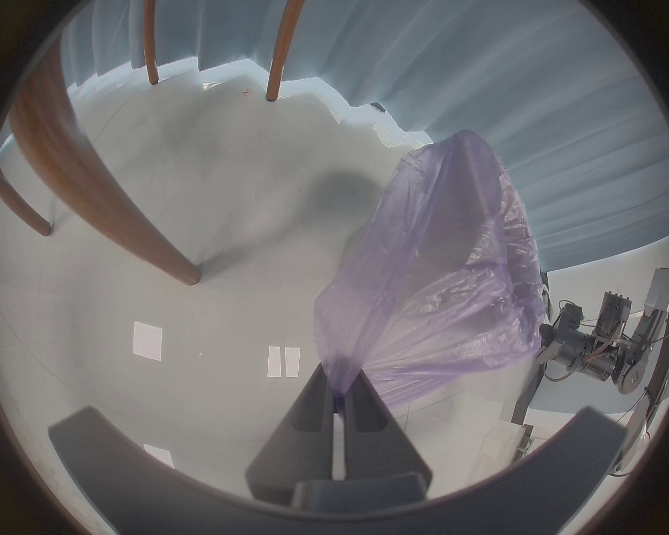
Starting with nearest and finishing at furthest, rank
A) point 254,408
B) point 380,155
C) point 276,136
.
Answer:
point 254,408
point 276,136
point 380,155

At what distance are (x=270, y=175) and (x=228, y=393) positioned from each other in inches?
13.82

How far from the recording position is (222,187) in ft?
0.822

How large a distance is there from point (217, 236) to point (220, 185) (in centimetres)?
8.9

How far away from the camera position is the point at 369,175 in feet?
1.238

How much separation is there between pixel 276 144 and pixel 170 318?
0.346 meters

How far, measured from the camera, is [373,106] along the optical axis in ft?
1.466

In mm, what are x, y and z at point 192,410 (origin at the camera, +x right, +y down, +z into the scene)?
(-201, 202, 171)

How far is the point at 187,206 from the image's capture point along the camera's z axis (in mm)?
224

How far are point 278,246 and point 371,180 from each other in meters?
0.257

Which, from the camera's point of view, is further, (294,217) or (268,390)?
(294,217)

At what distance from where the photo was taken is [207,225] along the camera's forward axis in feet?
0.770

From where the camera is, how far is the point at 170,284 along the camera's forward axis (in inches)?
7.89

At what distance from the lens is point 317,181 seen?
32.1 centimetres

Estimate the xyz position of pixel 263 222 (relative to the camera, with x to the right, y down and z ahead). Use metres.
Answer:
(-0.111, -0.072, 0.270)

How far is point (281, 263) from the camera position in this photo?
0.889 ft

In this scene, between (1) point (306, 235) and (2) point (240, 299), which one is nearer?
(2) point (240, 299)

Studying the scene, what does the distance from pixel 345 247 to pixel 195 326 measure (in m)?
0.268

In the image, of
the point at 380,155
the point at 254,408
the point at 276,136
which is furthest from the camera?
the point at 380,155

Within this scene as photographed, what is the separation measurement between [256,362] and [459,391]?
0.537 m

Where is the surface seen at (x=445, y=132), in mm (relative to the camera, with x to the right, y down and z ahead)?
(355, -432, 435)

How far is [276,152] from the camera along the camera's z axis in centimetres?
29.7

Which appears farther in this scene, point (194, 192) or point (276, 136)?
point (276, 136)
